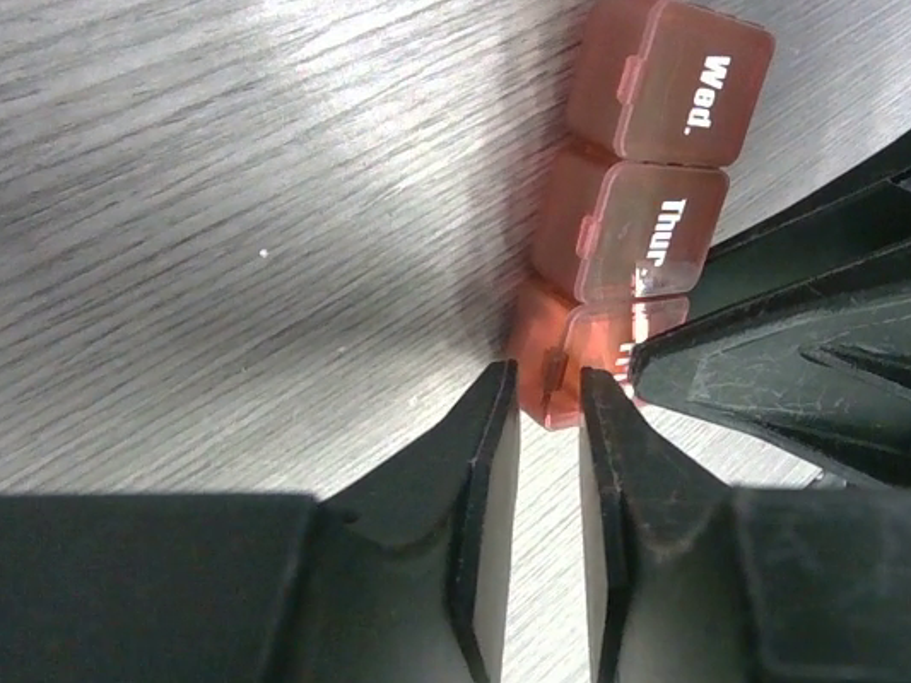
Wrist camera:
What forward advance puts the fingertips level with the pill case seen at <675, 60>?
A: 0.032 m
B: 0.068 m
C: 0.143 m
A: 0.032 m
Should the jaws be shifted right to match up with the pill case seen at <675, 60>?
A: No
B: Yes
B: Yes
